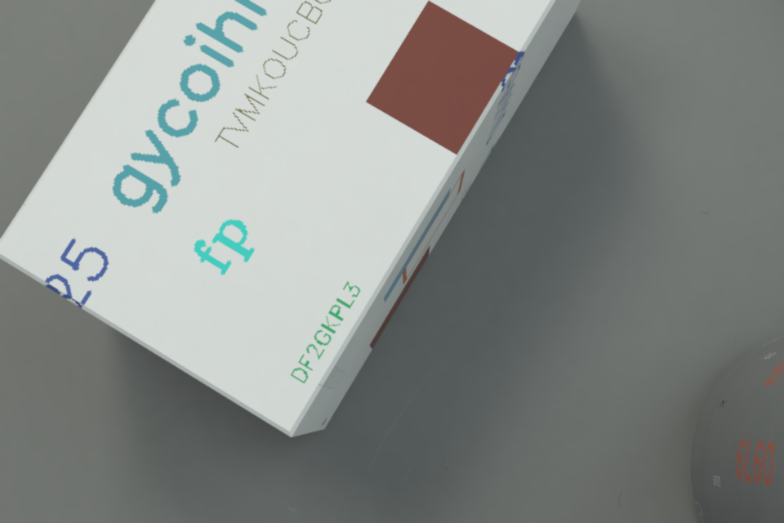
From where this photo was taken, how far away is the surface at (255, 321)? Use centimetres. No need to be exact.
21
How much larger is the depth of the surface at (110, 493) than that of the surface at (474, 25)? Use centimetres. No need to be exact.
7
depth check: the surface at (140, 354) beyond the surface at (145, 227)?
Yes
Let me know the depth of the surface at (474, 7). Use centimetres. No need to be exact.
22
how far away is the surface at (204, 247) from the camera in this shot
Use centimetres. No need to be exact.
21
